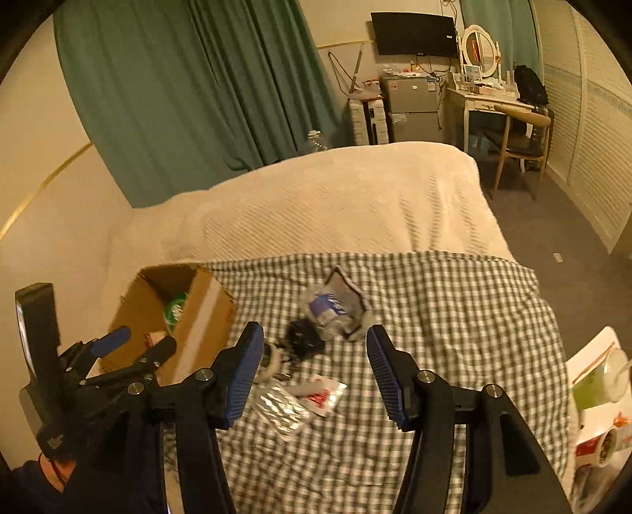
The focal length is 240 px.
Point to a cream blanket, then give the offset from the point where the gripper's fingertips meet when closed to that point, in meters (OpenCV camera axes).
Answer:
(336, 197), offset (0.048, -0.198, 0.440)

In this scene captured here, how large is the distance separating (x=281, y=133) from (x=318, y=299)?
2.282m

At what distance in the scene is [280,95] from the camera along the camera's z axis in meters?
1.871

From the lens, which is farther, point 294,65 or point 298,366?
point 294,65

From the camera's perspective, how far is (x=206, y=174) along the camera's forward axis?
1613 mm

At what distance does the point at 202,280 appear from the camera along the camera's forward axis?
40.0 cm

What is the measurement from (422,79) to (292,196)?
1.655 m

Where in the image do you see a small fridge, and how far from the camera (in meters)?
(410,106), 1.477 meters

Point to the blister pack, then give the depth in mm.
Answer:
[283,409], 337 mm

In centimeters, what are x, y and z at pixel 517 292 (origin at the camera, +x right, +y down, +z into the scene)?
(37.7, 5.2, 34.0)

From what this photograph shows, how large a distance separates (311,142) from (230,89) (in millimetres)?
1059

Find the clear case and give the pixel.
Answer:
(331,308)

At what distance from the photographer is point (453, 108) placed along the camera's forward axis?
1.514 metres

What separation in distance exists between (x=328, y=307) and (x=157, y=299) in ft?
1.389

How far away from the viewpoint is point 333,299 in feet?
1.334

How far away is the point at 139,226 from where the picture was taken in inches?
31.92

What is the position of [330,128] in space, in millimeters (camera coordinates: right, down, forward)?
(132, -1279, 2036)

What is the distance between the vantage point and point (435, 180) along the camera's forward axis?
0.543 metres

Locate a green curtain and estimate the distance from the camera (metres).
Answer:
(197, 79), 1.372 metres

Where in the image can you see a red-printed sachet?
(324, 395)

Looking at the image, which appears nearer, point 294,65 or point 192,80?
point 192,80

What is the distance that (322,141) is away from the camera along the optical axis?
1.749m
